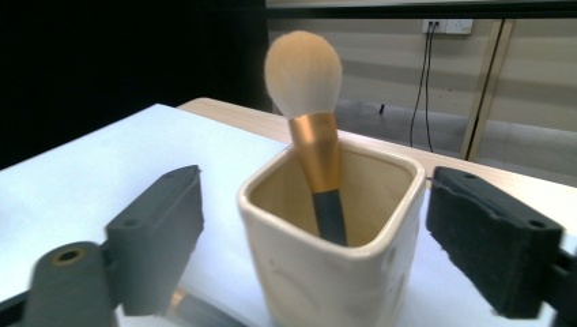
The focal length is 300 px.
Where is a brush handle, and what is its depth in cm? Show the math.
Position in the image: (325, 199)
Edge pixels: (318, 221), (342, 217)
Size in pixels = sqrt((342 - 318)**2 + (221 - 217)**2) = 24 px
Physical size ~ 1.4 cm
Depth = focal length * physical size / size in pixels = 300 * 1.4 / 24 = 17.5 cm
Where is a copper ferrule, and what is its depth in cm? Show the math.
Position in the image: (313, 126)
Edge pixels: (311, 115), (326, 191)
Size in pixels = sqrt((326 - 311)**2 + (191 - 115)**2) = 77 px
Physical size ~ 4.5 cm
Depth = focal length * physical size / size in pixels = 300 * 4.5 / 77 = 17.5 cm
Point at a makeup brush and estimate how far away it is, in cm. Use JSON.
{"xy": [304, 68], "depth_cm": 16.1}
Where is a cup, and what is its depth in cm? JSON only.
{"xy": [334, 285], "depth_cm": 12.8}
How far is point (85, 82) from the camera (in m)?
1.030
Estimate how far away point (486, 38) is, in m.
1.090
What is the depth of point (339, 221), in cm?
17.2
